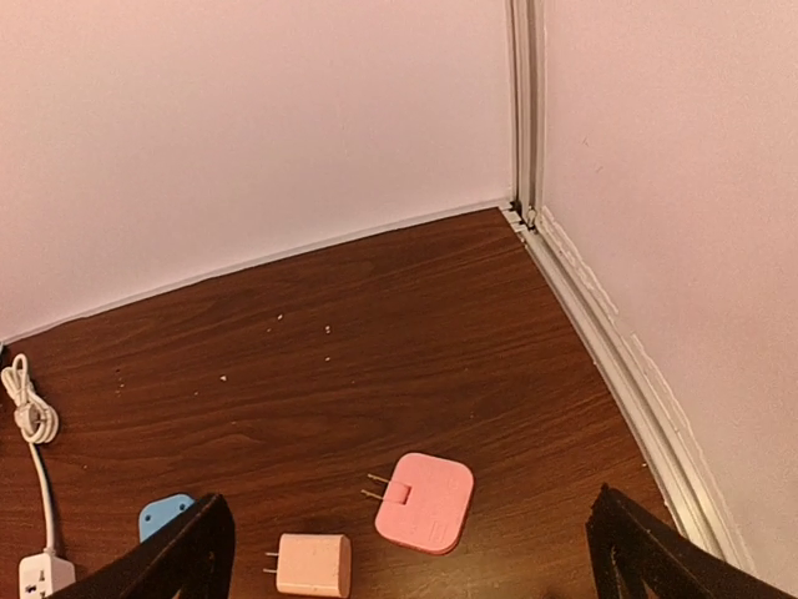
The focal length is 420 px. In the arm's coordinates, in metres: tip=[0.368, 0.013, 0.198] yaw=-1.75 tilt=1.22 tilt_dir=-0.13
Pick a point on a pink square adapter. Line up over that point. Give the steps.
Pink square adapter: at (424, 504)
Going straight down, the gripper lands at: (459, 595)
Offset right in the image ≈ -0.018 m
Offset up in the image ≈ 0.062 m
Image right, in the arm's axes = (cos(yaw), sin(yaw)) = (cos(-1.75), sin(-1.75)) = (-0.178, -0.984)
Image up, in the arm's axes = (-sin(yaw), cos(yaw)) = (0.984, -0.178)
Move = offset right × image right + offset up × image up = -0.018 × (-0.178, -0.984) + 0.062 × (0.984, -0.178) = (0.064, 0.007) m
New position = tip + move = (0.368, 0.013) + (0.064, 0.007) = (0.432, 0.020) m
Length of the move = √(0.064² + 0.007²) = 0.064 m
Lined up already (within 0.02 m)? 0.064 ≥ 0.02, so no
